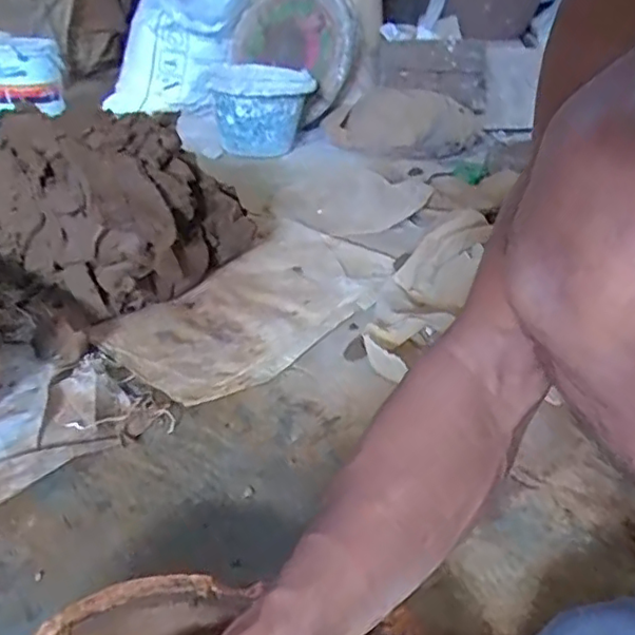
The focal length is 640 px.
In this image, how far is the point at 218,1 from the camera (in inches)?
64.07

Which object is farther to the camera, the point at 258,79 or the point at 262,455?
the point at 258,79

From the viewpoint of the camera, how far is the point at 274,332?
2.665 ft

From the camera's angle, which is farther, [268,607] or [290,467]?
[290,467]

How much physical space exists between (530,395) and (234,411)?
1.197 feet

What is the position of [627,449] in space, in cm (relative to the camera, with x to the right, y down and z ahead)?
(13.7, 5.9, 28.4)

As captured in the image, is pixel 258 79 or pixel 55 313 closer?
pixel 55 313

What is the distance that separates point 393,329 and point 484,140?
3.093 ft

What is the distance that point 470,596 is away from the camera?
1.671ft

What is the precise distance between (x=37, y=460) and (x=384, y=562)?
15.49 inches

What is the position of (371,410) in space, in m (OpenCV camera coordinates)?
(0.059, 0.101, 0.690)

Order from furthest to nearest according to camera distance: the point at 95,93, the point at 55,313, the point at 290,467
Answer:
the point at 95,93, the point at 55,313, the point at 290,467

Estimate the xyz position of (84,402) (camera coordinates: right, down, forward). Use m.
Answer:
(-0.238, 0.087, 0.656)

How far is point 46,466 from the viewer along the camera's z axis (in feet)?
1.928

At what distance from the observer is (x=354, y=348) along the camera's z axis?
785mm

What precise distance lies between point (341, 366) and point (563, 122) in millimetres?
548

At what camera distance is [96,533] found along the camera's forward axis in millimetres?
539

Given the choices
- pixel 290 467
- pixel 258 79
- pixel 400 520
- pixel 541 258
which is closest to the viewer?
pixel 541 258

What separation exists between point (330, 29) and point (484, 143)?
44.4cm

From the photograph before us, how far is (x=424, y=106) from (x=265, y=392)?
101.6 cm

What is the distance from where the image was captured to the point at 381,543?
12.50 inches

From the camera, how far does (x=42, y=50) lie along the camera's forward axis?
1.420m

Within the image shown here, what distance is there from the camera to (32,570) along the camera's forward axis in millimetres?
503
